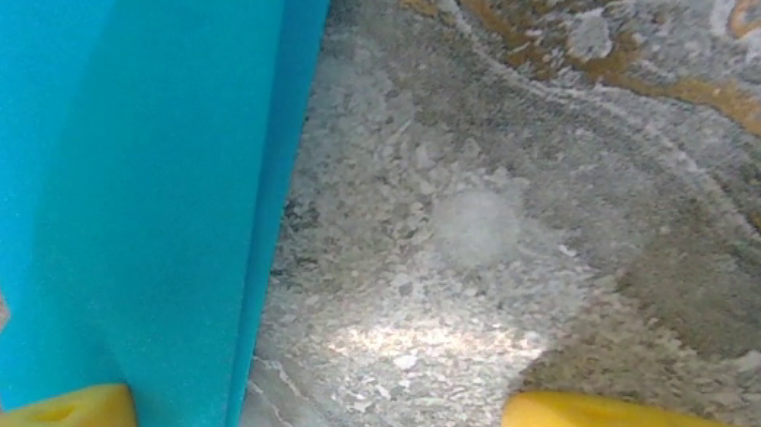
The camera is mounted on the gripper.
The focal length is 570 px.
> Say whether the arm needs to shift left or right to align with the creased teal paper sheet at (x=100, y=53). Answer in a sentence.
With the gripper as reference, the creased teal paper sheet at (x=100, y=53) sits to the left.
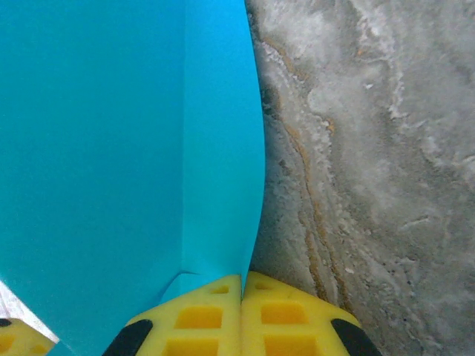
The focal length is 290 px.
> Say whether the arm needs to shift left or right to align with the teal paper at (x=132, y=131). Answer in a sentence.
With the gripper as reference, the teal paper at (x=132, y=131) sits to the left.
